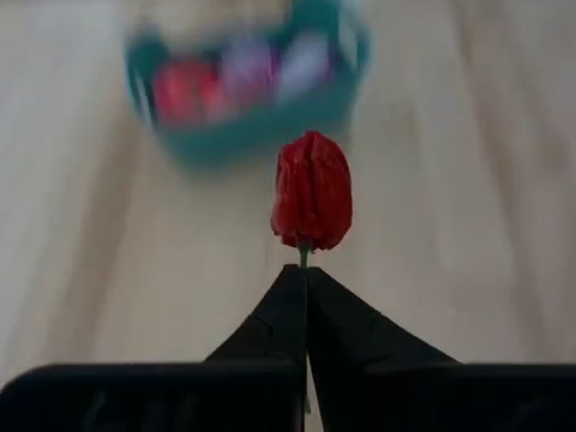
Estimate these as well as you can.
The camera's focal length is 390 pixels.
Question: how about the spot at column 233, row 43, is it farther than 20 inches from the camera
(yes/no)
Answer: No

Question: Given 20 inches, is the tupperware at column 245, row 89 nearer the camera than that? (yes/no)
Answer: Yes

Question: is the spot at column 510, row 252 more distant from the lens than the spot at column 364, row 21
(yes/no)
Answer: No

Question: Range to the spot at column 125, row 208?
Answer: 10.5 inches

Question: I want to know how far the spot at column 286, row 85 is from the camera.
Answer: 9.6 inches

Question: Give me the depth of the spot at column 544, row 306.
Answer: 8.6 inches

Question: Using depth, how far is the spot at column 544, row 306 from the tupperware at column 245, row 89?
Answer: 8.4 inches

